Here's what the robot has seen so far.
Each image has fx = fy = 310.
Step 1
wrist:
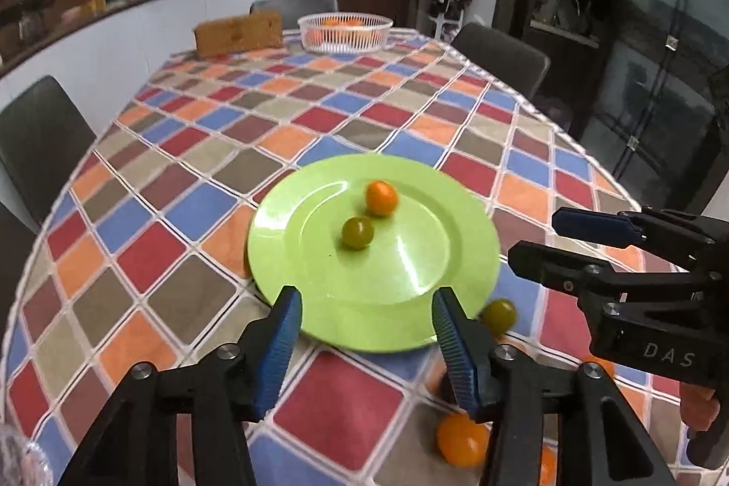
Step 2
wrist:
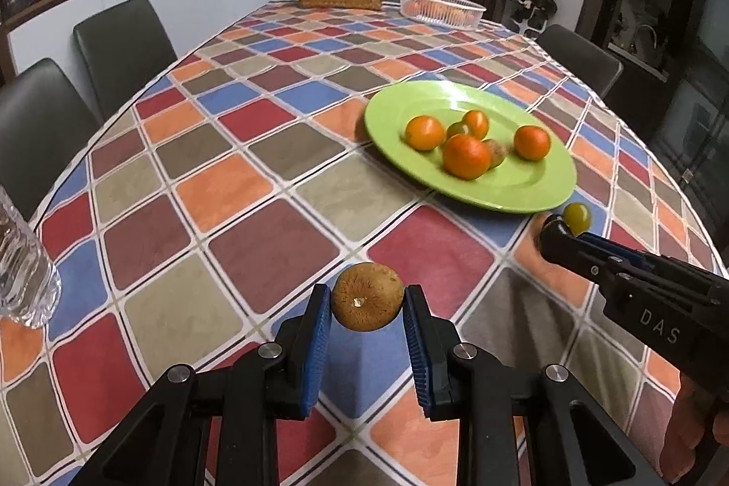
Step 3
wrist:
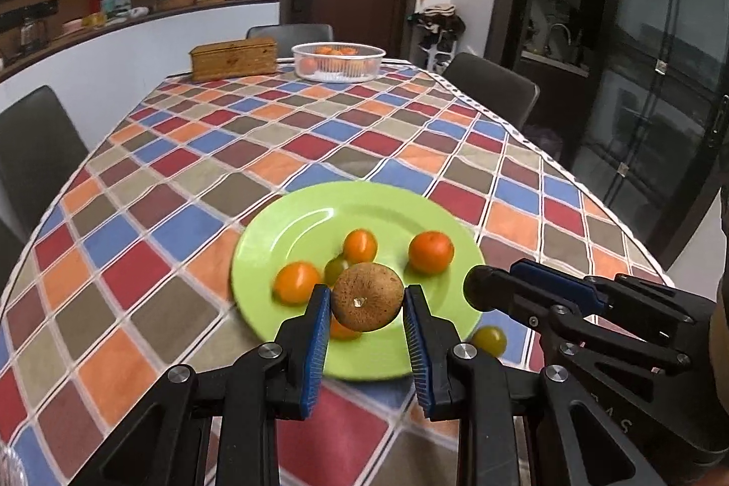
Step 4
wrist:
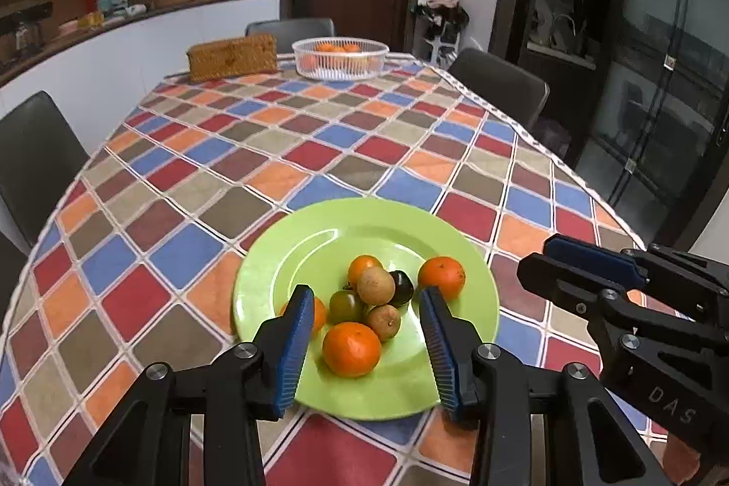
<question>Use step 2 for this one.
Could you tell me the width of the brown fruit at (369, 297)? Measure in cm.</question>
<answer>The physical width of the brown fruit at (369, 297) comes out to 2.7 centimetres.</answer>
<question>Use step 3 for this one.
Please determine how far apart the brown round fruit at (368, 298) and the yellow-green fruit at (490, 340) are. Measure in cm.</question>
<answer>The distance of the brown round fruit at (368, 298) from the yellow-green fruit at (490, 340) is about 14.6 centimetres.</answer>
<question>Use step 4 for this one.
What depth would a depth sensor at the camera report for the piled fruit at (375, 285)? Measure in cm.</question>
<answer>Looking through the camera, the piled fruit at (375, 285) is about 21.7 centimetres away.</answer>
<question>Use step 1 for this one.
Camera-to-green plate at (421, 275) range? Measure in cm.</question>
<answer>The depth at the green plate at (421, 275) is 25.2 centimetres.</answer>
